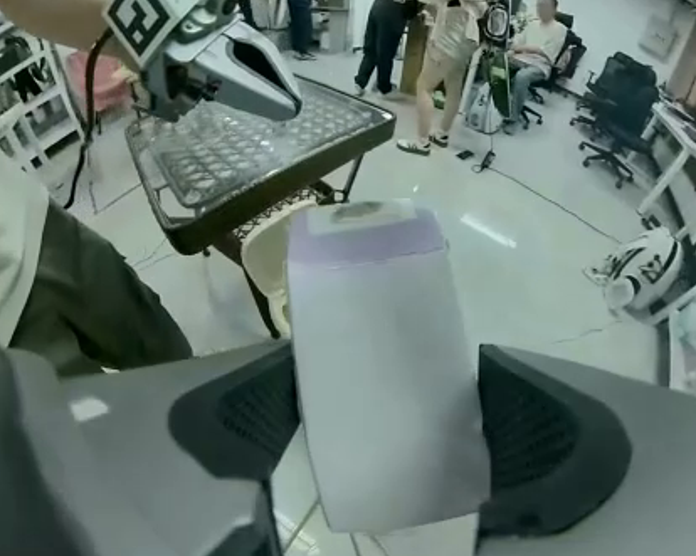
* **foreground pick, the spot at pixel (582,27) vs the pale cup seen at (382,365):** pale cup seen at (382,365)
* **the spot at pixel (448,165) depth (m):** 1.50
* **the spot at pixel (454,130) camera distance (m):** 1.76
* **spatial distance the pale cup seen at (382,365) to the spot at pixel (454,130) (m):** 2.28
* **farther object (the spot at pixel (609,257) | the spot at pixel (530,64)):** spot at pixel (530,64)
